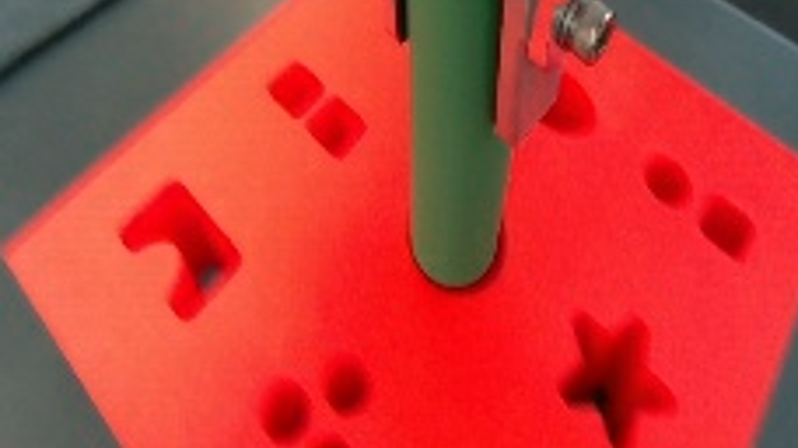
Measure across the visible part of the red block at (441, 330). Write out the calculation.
Actual span ≈ 24.8 cm
Edge pixels: (71, 191), (750, 446)
Span in pixels = √((750 − 71)² + (446 − 191)²) = 725 px
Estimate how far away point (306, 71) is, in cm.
24.0
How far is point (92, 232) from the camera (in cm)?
19.8
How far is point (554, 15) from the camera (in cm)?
11.1
